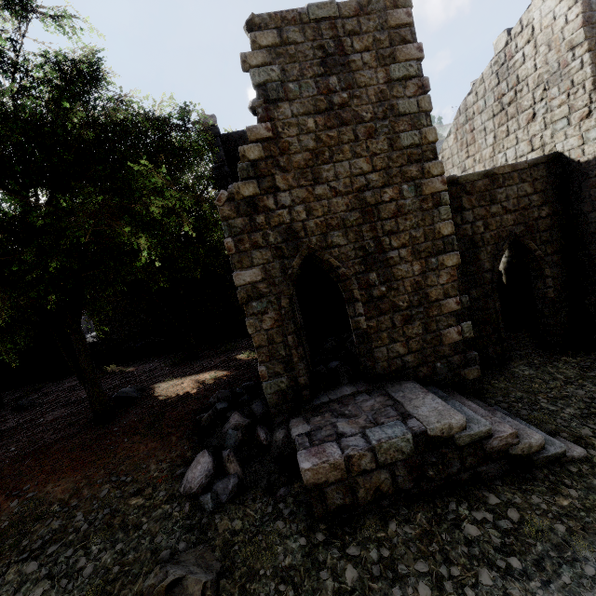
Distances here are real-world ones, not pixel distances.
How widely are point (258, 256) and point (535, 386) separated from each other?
884 centimetres

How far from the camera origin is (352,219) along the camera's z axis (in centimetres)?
778

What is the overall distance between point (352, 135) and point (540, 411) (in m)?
8.68

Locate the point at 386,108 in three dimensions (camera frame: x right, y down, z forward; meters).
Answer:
(2.29, -4.88, 7.67)

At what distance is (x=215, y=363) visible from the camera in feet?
47.9

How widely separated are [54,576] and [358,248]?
30.1 feet

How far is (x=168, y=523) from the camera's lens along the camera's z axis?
6188 millimetres

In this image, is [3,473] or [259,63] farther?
[3,473]

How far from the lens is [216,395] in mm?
9289

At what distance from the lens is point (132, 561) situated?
5.59m

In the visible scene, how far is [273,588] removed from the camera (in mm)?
4902

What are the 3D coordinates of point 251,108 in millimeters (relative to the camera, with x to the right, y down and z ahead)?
(-1124, -4620, 7266)

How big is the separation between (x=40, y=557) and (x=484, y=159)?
1858 cm

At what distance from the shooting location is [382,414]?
22.4 ft

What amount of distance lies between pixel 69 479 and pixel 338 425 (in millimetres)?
6968

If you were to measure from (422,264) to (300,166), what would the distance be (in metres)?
4.15

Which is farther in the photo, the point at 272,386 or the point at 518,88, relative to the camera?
the point at 518,88

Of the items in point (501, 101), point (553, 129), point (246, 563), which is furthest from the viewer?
point (501, 101)

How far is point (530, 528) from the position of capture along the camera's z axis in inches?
202

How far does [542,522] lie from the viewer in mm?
5285

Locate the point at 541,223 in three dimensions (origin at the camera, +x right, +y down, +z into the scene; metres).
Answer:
(7.97, -2.42, 9.76)

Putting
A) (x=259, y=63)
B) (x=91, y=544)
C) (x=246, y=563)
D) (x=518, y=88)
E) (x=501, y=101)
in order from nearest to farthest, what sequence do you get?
1. (x=246, y=563)
2. (x=91, y=544)
3. (x=259, y=63)
4. (x=518, y=88)
5. (x=501, y=101)

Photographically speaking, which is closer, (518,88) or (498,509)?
(498,509)
